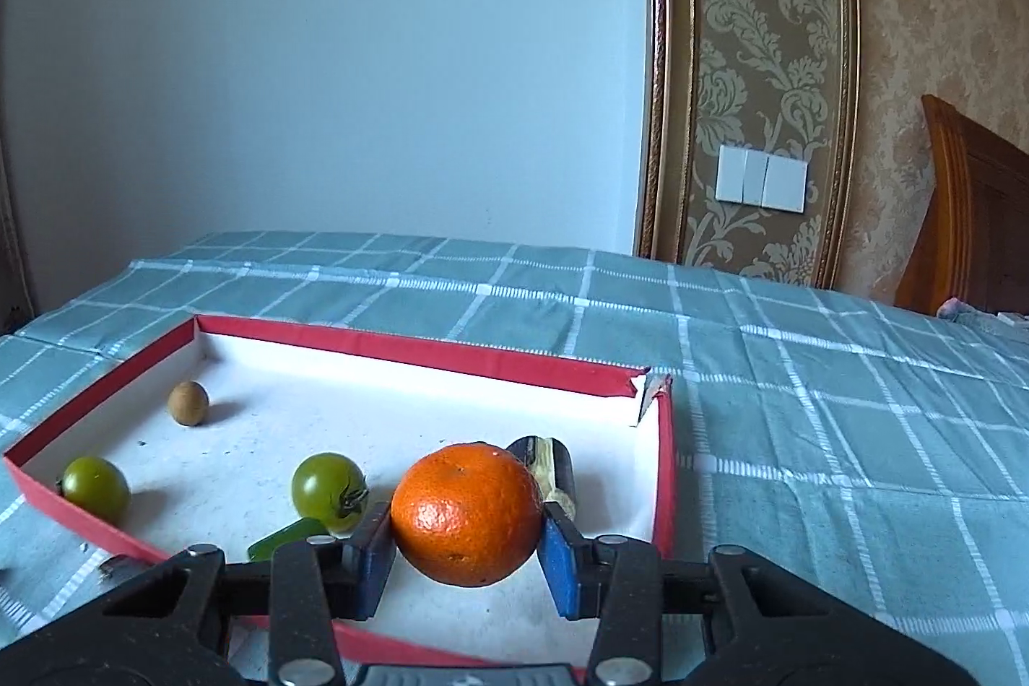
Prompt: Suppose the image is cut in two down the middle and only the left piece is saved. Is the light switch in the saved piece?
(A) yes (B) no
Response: (B) no

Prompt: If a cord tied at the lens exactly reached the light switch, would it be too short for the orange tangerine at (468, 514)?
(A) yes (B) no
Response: (B) no

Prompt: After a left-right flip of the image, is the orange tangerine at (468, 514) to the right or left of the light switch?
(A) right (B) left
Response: (A) right

